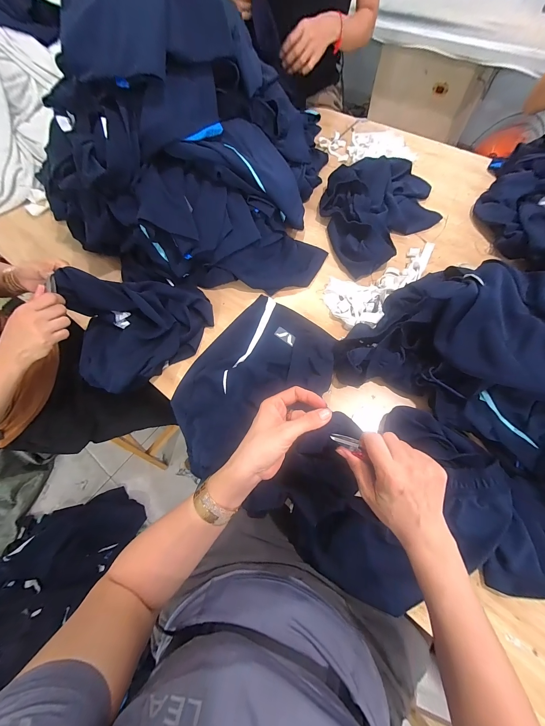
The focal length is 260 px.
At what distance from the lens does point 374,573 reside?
1.277ft

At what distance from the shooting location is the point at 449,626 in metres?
0.247

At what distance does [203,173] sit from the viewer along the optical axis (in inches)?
22.03

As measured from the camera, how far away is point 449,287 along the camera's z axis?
483 mm

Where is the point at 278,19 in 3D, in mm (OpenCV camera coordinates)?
(21, -1153, 879)

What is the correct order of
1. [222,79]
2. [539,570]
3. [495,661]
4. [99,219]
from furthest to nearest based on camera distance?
[99,219] → [222,79] → [539,570] → [495,661]

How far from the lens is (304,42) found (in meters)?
0.748

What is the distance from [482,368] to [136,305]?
0.658m

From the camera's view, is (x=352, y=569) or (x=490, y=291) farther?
(x=490, y=291)

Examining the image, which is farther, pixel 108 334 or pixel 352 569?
pixel 108 334

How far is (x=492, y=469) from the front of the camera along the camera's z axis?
0.421 meters

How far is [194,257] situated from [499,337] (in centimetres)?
62.3

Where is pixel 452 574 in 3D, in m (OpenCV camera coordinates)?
(0.177, 0.208, 0.258)

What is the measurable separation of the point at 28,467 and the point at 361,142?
1.851 m

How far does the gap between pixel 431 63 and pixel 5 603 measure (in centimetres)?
292.8

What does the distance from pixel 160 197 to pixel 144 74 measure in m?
0.185

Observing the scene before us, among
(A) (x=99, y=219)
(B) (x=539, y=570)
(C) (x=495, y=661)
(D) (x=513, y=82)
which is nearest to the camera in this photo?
(C) (x=495, y=661)

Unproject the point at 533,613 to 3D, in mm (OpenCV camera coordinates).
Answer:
(381, 366, 383)

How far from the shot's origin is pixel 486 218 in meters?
0.696

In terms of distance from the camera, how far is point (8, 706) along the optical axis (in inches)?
6.44

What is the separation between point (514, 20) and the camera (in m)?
1.154

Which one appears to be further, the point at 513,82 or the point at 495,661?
the point at 513,82

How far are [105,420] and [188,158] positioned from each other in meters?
0.628
